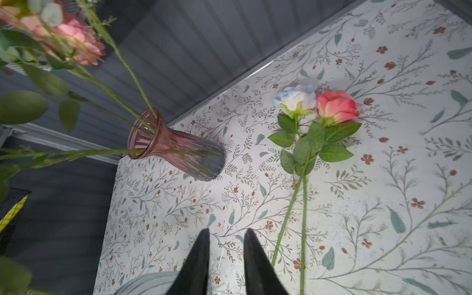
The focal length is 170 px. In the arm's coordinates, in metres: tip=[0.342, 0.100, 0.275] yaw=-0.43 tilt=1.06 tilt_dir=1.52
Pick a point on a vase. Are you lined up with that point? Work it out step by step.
Vase: pixel (194, 154)
Going straight down, the gripper lands at: (309, 234)
Gap right in the image: about -0.186 m
Gap up in the image: about 0.152 m
Image right, in the arm's axes = (cos(yaw), sin(yaw)) = (cos(-0.43), sin(-0.43)) = (0.909, -0.417)
Image up, in the arm's axes = (-sin(yaw), cos(yaw)) = (0.417, 0.909)
Move = gap right * image right + gap up * image up = -0.186 * (0.909, -0.417) + 0.152 * (0.417, 0.909) = (-0.106, 0.216) m
New position = tip + move = (0.342, 0.100) + (-0.106, 0.216) = (0.236, 0.316) m
Length of the move = sqrt((-0.106)^2 + 0.216^2) = 0.241 m
Lined up (within 0.02 m)? 0.241 >= 0.02, so no
